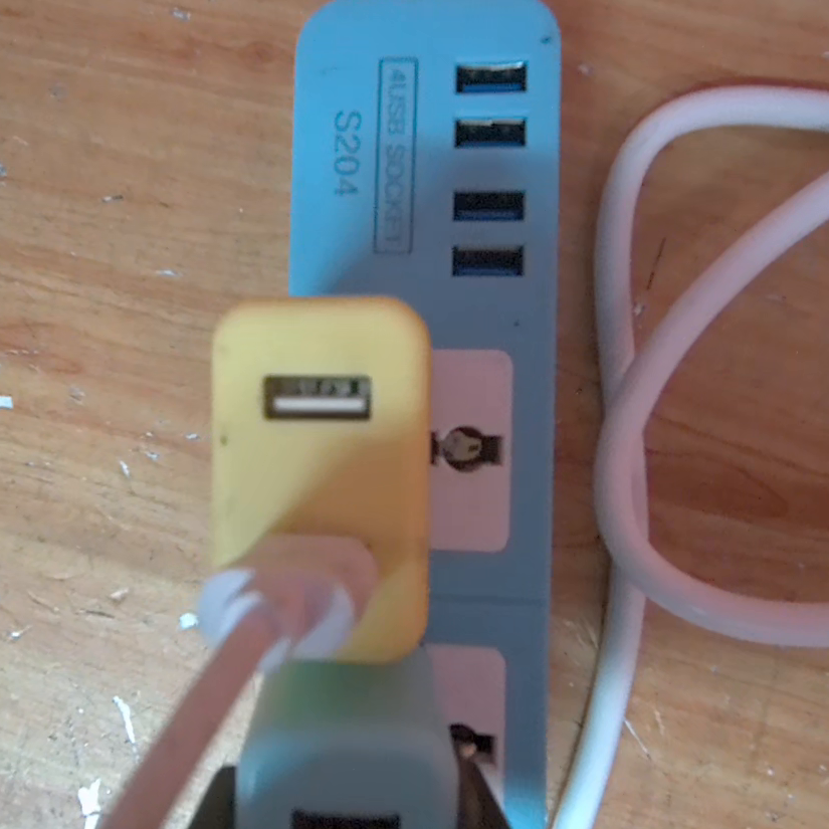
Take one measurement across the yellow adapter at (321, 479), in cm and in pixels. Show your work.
True span ≈ 2.8 cm
Endpoints: (211, 479), (429, 480)
Span in the image = √((429 - 211)² + (480 - 479)²) = 218 px
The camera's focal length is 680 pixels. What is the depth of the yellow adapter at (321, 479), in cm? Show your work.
Distance = focal length · true span / span in the image = 680 · 2.8 / 218 = 8.7 cm
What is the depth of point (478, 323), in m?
0.12
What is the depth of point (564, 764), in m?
0.15
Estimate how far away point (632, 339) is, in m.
0.15
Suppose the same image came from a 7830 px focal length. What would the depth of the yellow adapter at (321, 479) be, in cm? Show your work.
Distance = focal length · true span / span in the image = 7830 · 2.8 / 218 = 100.6 cm
